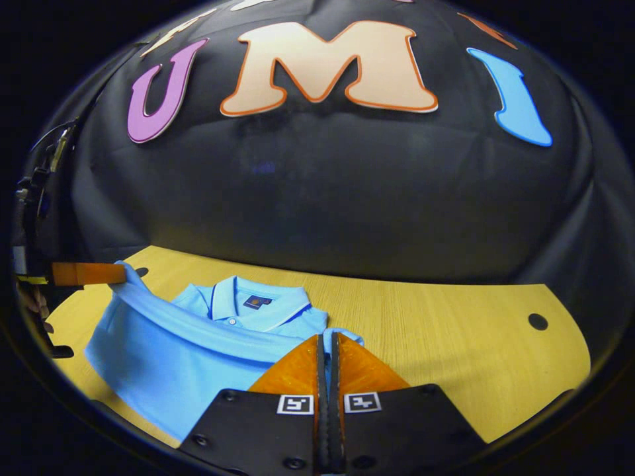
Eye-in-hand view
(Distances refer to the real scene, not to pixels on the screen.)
How far is the spot at pixel <397, 353> from the spot at pixel <262, 297>? Tell me briefly. Looks like 9.3 inches.
What's the as-the-crow-flies distance from the spot at pixel <306, 183> to the spot at pixel <501, 262>? Tell me briefly. approx 16.3 inches
Quick check: how far is the spot at pixel <168, 262> from the spot at pixel <187, 199>? Tell me briefly. Approximately 7.1 inches.
How far from the camera would you say the spot at pixel <501, 262> is? Tell me briefly. 12.0 inches from the camera.
Give the depth of the spot at pixel <187, 199> relative to the camera. Tell me briefly. Roughly 14.6 inches from the viewpoint.
Give me the range from the camera to the spot at pixel <416, 139>. Tell me briefly. Approximately 10.4 inches.
